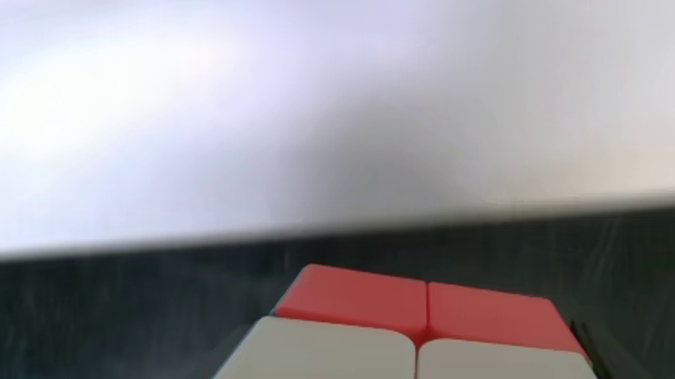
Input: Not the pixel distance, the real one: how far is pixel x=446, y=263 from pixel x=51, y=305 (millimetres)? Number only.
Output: 179
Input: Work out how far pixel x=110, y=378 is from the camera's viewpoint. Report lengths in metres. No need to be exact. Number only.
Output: 0.24
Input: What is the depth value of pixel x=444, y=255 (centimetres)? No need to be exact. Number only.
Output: 24
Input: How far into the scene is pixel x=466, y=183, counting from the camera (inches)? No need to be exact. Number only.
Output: 6
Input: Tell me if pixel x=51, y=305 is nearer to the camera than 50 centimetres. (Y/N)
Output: Y
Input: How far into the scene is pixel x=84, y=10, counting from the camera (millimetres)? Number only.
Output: 163
